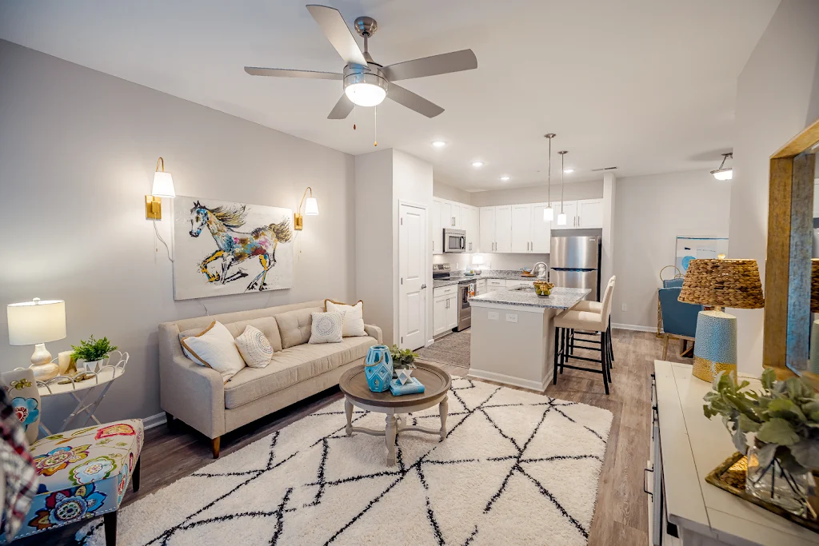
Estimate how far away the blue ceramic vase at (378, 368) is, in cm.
232.0
